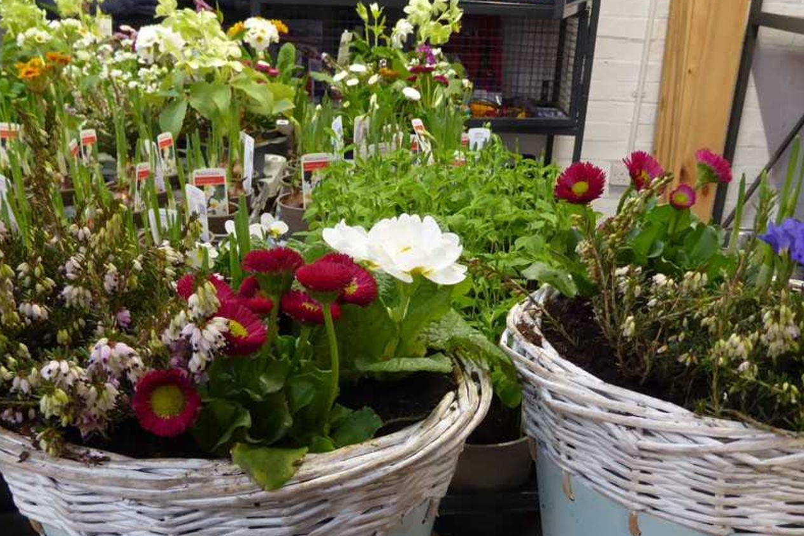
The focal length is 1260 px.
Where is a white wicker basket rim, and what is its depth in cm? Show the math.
Pixel: (231, 497)
Edge pixels: (18, 508), (452, 471)
Size in pixels = √((452 - 18)² + (508 - 471)²) = 436 px
Real size ≈ 25.3 cm
Depth = focal length · real size / size in pixels = 1260 · 25.3 / 436 = 73.1 cm
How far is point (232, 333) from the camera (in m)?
0.709
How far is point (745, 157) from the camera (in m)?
3.110
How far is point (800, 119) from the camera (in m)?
3.003
